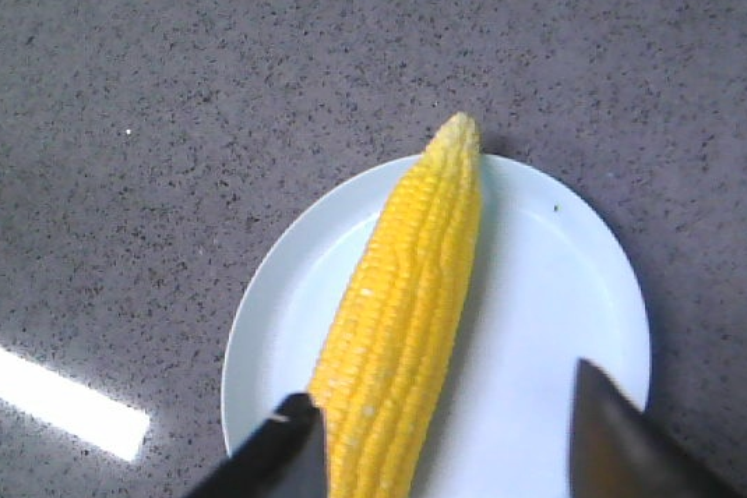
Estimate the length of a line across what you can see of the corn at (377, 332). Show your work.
Actual size ≈ 4.7 cm
Edges: (334, 319), (448, 355)
Size in the image = √((448 - 334)² + (355 - 319)²) = 120 px
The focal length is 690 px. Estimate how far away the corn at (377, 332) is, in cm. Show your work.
Depth = focal length × actual size / size in the image = 690 × 4.7 / 120 = 27.0 cm
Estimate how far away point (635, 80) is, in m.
0.316
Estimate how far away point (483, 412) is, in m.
0.281
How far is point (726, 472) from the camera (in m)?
0.248
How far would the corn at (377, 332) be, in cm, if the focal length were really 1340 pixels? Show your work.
Depth = focal length × actual size / size in the image = 1340 × 4.7 / 120 = 52.5 cm
